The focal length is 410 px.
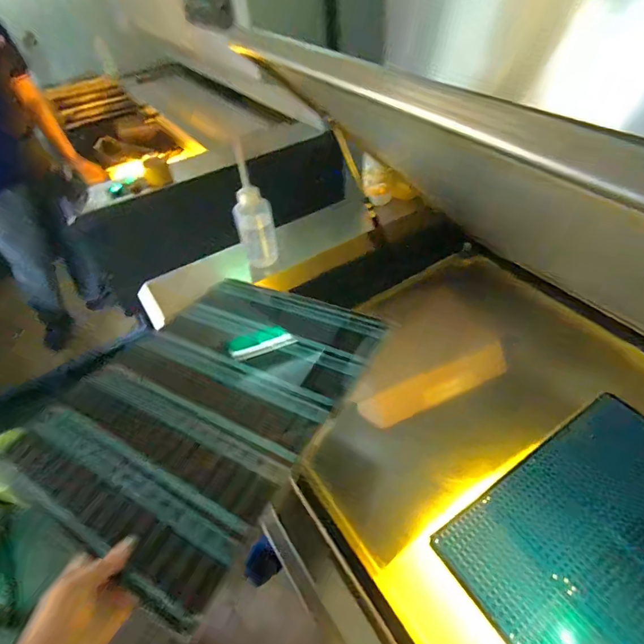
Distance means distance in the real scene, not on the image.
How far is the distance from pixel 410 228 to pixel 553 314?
41.5 centimetres

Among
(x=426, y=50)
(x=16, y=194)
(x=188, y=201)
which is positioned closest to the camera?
(x=188, y=201)

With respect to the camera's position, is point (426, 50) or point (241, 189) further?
point (426, 50)

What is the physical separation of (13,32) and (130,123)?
2.005 feet

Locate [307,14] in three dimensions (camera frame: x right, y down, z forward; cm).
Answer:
(-4.6, -93.9, 124.0)

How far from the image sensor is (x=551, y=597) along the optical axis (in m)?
0.577

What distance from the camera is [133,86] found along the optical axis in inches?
93.55

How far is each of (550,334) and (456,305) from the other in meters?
0.235

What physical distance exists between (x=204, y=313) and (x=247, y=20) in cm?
94.9

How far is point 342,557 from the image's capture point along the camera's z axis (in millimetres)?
629

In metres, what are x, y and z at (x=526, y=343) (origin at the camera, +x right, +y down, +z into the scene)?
(0.519, 0.055, 1.032)

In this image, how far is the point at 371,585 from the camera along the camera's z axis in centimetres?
60.6

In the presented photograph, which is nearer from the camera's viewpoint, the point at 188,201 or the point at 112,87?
the point at 188,201

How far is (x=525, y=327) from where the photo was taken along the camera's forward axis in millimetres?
1034

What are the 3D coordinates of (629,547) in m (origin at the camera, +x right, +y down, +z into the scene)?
(0.468, 0.343, 0.617)

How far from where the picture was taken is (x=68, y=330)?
201.6 centimetres

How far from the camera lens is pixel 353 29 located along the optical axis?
1324 millimetres

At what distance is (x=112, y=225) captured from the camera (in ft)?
4.376

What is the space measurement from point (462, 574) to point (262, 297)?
56.9cm

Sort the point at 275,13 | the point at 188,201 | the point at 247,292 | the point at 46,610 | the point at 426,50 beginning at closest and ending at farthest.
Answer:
the point at 46,610 → the point at 247,292 → the point at 275,13 → the point at 188,201 → the point at 426,50

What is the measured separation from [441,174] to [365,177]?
0.188 metres

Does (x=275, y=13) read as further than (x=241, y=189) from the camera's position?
Yes

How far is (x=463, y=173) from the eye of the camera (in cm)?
102.1
